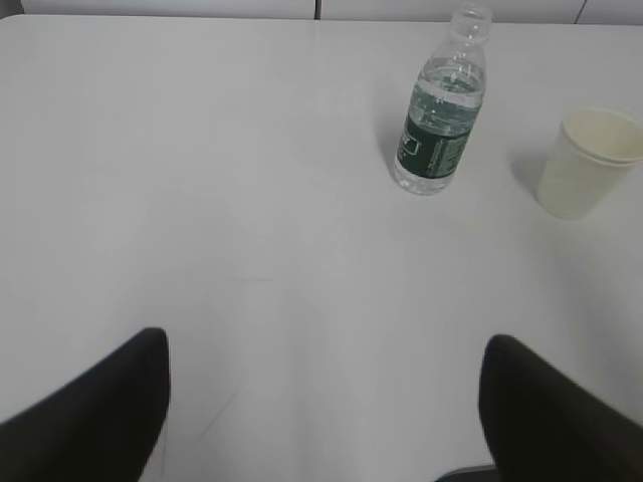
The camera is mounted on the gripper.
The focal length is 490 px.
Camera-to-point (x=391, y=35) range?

About 0.652 metres

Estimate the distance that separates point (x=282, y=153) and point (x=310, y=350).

About 0.214 metres

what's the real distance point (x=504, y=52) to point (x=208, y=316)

About 0.516 metres

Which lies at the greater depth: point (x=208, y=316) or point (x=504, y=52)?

Point (x=504, y=52)

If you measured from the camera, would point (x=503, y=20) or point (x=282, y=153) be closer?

Point (x=282, y=153)

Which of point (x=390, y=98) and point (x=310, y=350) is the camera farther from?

Point (x=390, y=98)

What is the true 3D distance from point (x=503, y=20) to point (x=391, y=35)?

About 0.219 metres

